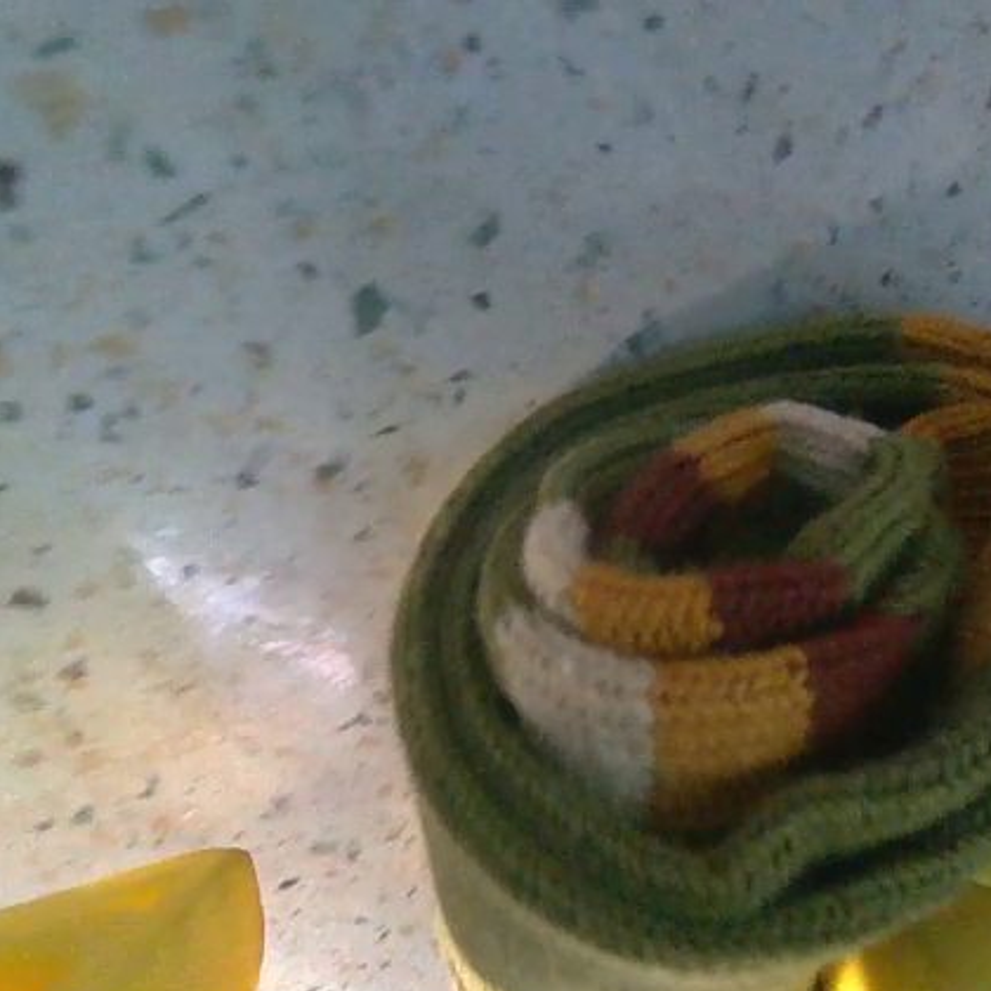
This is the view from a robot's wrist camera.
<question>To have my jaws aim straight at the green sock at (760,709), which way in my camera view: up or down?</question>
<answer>up</answer>
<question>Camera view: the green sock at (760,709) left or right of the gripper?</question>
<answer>right</answer>
